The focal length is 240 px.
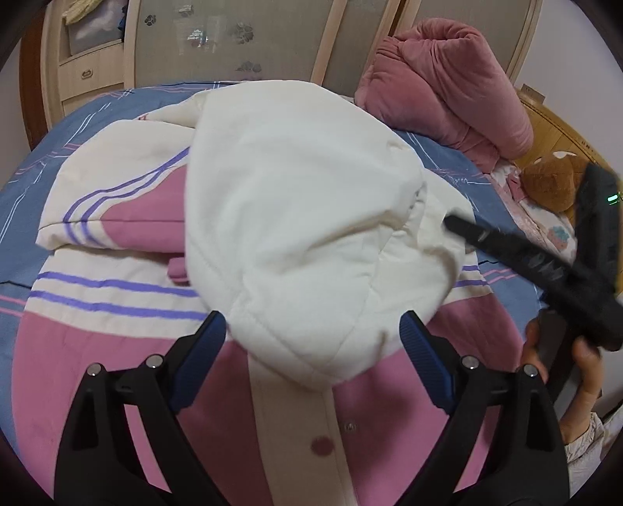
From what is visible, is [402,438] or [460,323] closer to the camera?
[402,438]

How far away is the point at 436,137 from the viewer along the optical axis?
0.640m

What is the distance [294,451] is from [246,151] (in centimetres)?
20.9

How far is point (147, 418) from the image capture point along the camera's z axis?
0.041 m

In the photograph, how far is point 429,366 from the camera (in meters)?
0.075

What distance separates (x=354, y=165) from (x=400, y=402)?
0.180 m

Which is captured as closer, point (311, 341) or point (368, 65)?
point (311, 341)

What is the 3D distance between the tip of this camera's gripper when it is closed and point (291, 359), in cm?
3.6

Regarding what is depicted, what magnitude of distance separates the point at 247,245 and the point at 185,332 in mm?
83

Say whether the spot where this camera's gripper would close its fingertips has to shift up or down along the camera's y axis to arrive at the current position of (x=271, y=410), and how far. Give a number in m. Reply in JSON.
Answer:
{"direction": "down", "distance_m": 0.072}

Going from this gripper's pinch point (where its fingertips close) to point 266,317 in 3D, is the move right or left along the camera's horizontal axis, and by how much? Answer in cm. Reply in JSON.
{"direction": "left", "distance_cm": 2.5}

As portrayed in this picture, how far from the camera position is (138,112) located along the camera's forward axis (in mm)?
372

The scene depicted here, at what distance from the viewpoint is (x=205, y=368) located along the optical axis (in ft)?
0.269

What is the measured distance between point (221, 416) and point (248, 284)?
0.092 m

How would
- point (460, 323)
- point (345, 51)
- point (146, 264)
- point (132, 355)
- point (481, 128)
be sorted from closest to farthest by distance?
point (132, 355)
point (146, 264)
point (460, 323)
point (481, 128)
point (345, 51)

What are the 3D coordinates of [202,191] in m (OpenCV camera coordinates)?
(-0.073, -0.039, 0.147)

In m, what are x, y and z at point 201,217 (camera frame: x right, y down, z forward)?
(-0.071, -0.020, 0.144)

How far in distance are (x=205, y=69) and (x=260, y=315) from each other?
3.160 ft

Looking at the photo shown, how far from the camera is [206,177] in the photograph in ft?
0.489

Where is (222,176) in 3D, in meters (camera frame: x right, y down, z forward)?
(-0.060, -0.049, 0.150)

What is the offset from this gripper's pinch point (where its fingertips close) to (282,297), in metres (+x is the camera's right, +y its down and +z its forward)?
(-0.016, -0.007, 0.004)

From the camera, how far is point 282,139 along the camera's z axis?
0.524 ft

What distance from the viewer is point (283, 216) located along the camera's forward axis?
0.472ft

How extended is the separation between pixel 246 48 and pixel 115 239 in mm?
894

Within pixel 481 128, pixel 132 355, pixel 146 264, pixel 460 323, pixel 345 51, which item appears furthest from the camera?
pixel 345 51

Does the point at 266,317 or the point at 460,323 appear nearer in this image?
the point at 266,317

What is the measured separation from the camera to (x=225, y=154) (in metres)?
0.155
